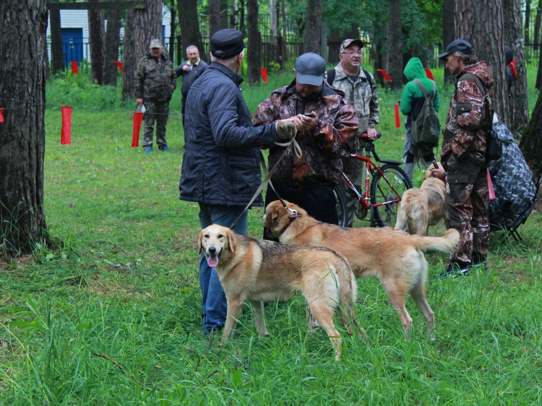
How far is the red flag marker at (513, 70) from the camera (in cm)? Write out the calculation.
Opposite edges: (513, 60), (515, 78)
Physical size across the view ~ 37.0 cm
Apparent size = sqrt((515 - 513)**2 + (78 - 60)**2) = 18 px
Focal length ~ 670 px
Depth = focal length * physical size / apparent size = 670 * 37.0 / 18 = 1377.2 cm
